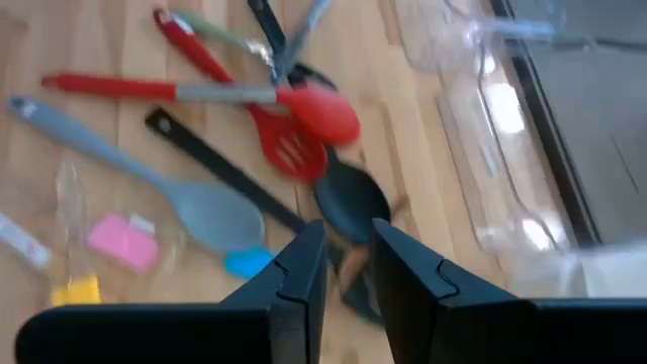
Input: depth from camera for the pink scraper at column 121, row 241
[A] 29.6 centimetres
[B] 63.0 centimetres
Output: A
Input: Say the depth of the spot at column 565, row 111.
[A] 126.4 centimetres
[B] 50.6 centimetres
[C] 79.9 centimetres
[D] 199.8 centimetres
Output: B
Input: How far off is the grey spoon at column 207, row 212 from whoever took this picture?
[A] 19.1 centimetres
[B] 31.2 centimetres
Output: B
Input: How far off is the red spatula at column 293, row 142 from whoever took this picture?
[A] 74.5 centimetres
[B] 35.9 centimetres
Output: B
Input: How far is the black spoon at column 349, row 197 from me, looking through this camera?
[A] 7.9 centimetres
[B] 16.4 centimetres
[C] 3.8 centimetres
[D] 34.3 centimetres
Output: D
Input: What is the depth value of the red spoon at column 324, row 111?
[A] 24.8 centimetres
[B] 35.8 centimetres
Output: B
Input: Find the depth of the spot at column 556, row 243.
[A] 9.6 centimetres
[B] 19.9 centimetres
[C] 41.2 centimetres
Output: C
Input: Farther one, the spot at column 194, row 56 or the blue scraper at column 248, row 263?
[A] the blue scraper at column 248, row 263
[B] the spot at column 194, row 56
Output: B
